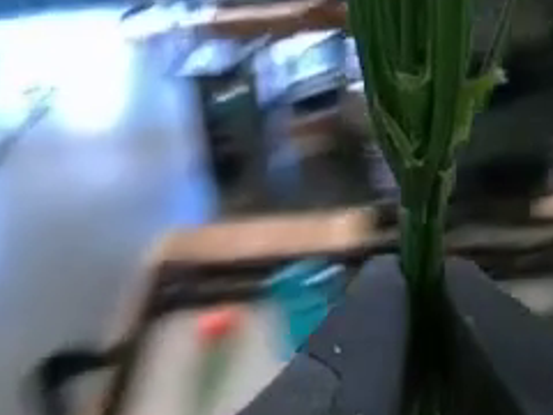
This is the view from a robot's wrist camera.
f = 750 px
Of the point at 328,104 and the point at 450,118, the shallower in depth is the point at 450,118.
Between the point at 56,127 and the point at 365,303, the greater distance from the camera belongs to the point at 56,127.
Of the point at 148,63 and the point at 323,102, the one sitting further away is the point at 148,63.
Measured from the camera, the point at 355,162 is 2.6 m away.
